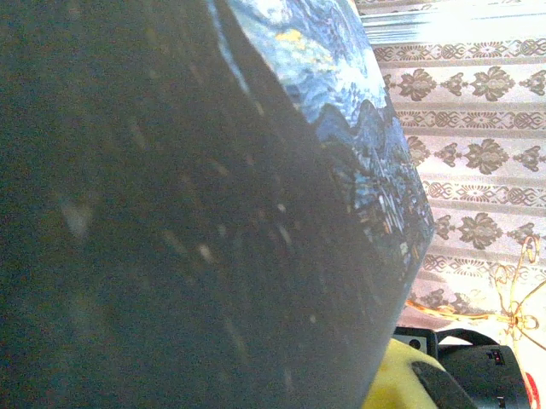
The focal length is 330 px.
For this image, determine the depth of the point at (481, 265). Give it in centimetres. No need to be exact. 61 cm
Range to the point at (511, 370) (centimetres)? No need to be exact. 21 cm
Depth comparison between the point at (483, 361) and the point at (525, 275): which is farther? the point at (525, 275)
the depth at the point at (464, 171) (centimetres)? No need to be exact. 63 cm
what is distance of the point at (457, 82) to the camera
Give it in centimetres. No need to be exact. 65 cm
